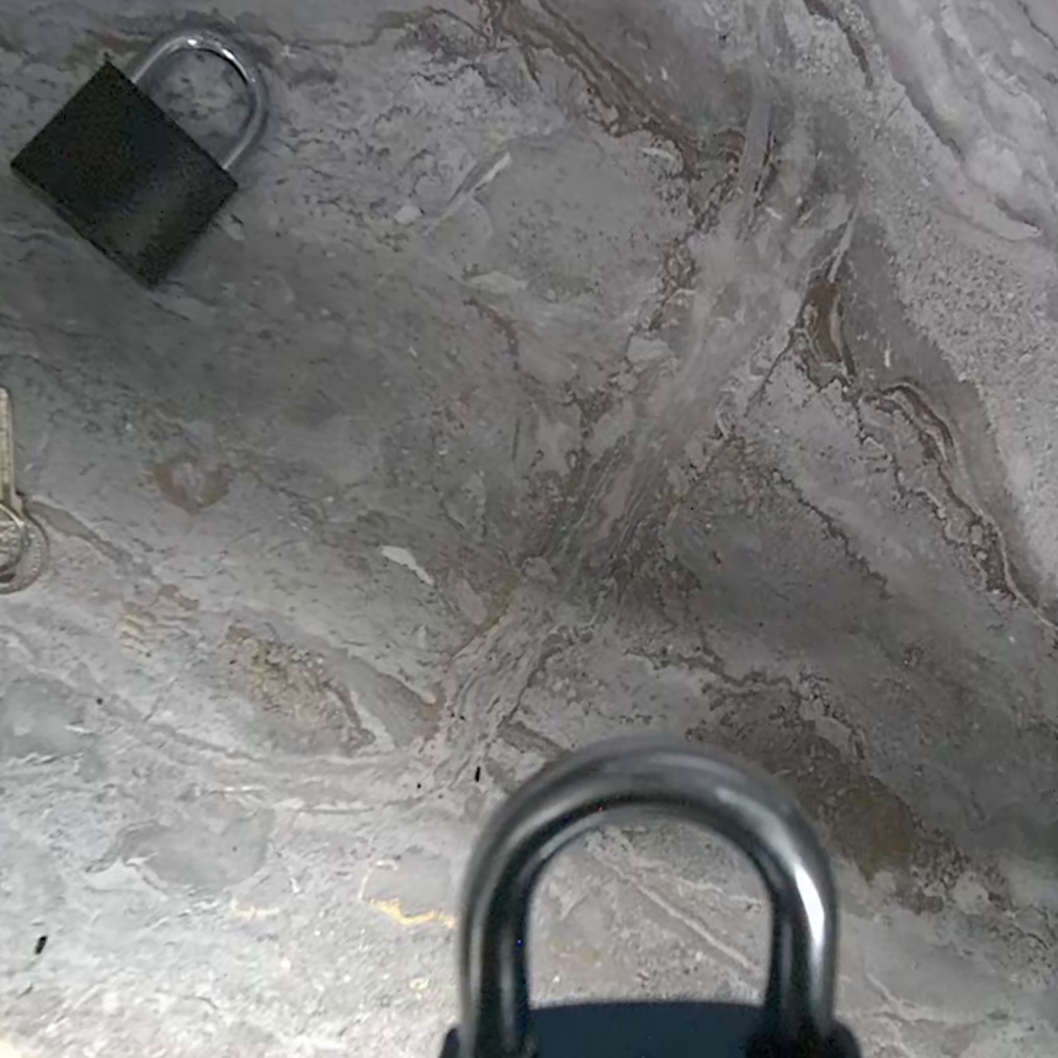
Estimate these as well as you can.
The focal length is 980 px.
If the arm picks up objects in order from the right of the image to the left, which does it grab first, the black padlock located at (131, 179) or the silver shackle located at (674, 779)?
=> the silver shackle
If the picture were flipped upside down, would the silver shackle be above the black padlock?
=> yes
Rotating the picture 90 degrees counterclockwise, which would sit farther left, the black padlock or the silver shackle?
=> the black padlock
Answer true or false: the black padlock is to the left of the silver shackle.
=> true
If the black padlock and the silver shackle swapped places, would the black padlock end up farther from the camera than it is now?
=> no
